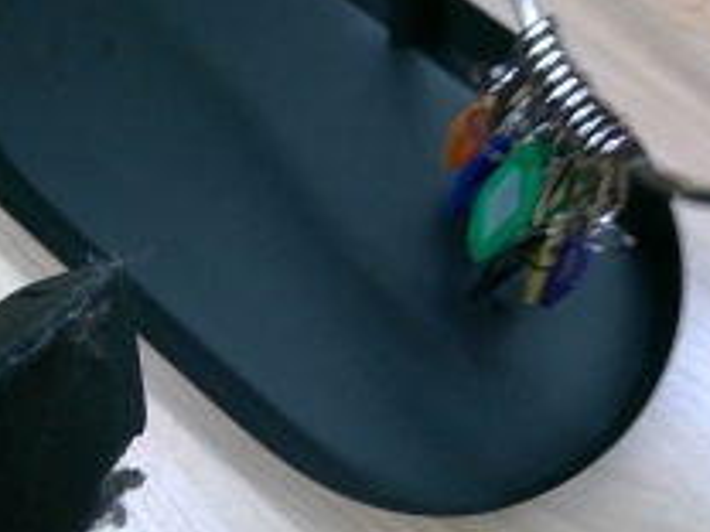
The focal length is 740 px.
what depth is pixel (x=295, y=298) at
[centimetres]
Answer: around 26.1 centimetres
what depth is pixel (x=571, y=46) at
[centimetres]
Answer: around 28.6 centimetres
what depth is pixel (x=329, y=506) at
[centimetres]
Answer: around 24.0 centimetres
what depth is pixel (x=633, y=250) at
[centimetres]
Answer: around 25.4 centimetres
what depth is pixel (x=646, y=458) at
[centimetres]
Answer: around 23.6 centimetres
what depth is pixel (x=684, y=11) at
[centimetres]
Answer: around 28.8 centimetres
